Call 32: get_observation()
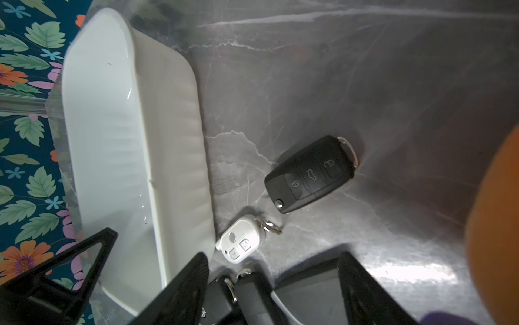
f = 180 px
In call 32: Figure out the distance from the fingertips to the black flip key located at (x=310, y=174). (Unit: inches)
around 2.3 inches
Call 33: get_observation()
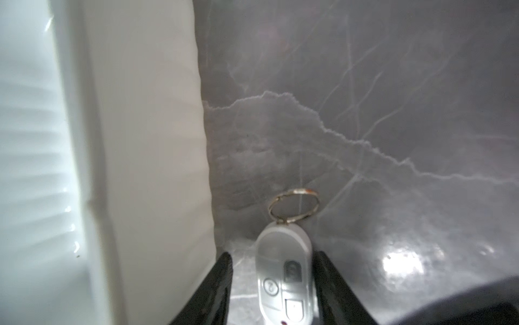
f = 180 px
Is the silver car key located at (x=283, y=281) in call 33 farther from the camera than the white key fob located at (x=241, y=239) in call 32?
no
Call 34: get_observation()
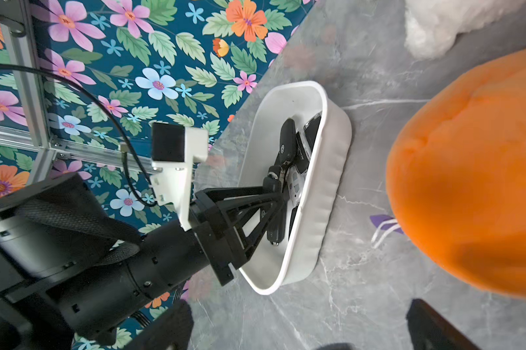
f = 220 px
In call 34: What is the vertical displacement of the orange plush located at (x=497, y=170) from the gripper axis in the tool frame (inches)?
2.0 inches up
